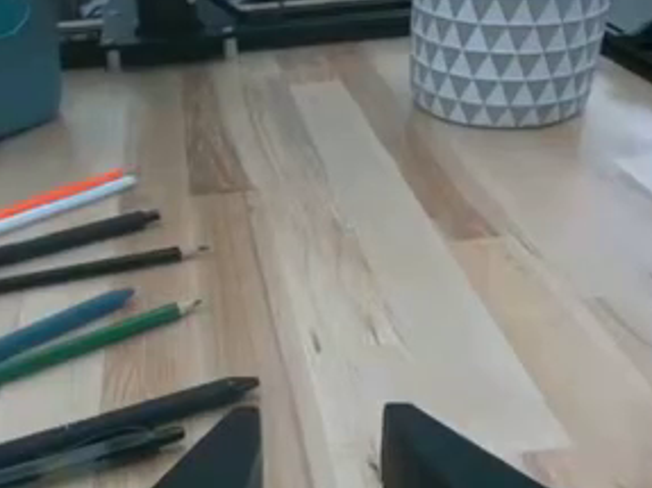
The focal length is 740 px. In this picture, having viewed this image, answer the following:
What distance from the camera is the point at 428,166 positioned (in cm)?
48.5

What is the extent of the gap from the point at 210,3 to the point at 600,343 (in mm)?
507

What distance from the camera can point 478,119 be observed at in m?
0.535

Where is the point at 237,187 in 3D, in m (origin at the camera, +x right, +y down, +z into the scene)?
(-0.056, -0.035, 0.464)

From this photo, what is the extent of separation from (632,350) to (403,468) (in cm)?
26.4

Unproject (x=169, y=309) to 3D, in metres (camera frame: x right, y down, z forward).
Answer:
(-0.074, 0.031, 0.341)

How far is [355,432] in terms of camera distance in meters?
0.282

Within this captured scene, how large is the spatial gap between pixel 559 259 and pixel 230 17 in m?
0.440

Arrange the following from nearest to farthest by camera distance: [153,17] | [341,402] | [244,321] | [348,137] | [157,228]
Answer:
[341,402]
[244,321]
[157,228]
[348,137]
[153,17]

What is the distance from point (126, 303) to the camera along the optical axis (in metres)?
0.356

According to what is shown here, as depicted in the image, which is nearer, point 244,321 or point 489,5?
point 244,321

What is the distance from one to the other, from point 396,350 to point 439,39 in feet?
0.905

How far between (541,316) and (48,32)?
0.406 metres

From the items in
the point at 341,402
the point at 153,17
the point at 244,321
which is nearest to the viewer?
the point at 341,402

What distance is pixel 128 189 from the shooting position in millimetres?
463

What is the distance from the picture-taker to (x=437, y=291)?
36.3 cm

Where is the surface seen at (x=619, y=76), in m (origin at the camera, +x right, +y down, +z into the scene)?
(0.232, -0.133, 0.624)

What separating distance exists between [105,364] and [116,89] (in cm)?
37.4

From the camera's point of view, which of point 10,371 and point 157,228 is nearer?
point 10,371

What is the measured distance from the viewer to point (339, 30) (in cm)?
73.3

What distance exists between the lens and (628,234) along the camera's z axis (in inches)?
16.11

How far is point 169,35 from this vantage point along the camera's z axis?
0.685m

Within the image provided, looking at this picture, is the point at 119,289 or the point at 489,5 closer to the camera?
the point at 119,289
